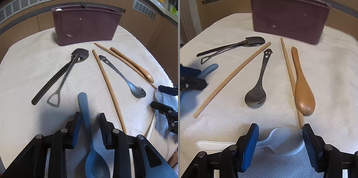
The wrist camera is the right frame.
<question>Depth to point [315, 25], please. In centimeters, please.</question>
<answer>Depth: 20.1 cm.</answer>
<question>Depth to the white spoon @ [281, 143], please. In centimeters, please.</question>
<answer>Depth: 10.7 cm.</answer>
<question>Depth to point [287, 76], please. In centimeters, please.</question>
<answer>Depth: 18.7 cm.</answer>
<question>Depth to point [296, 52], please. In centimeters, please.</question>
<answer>Depth: 22.2 cm.</answer>
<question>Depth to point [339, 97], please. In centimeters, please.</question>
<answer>Depth: 15.2 cm.</answer>
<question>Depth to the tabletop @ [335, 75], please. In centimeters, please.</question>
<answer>Depth: 18.1 cm.</answer>
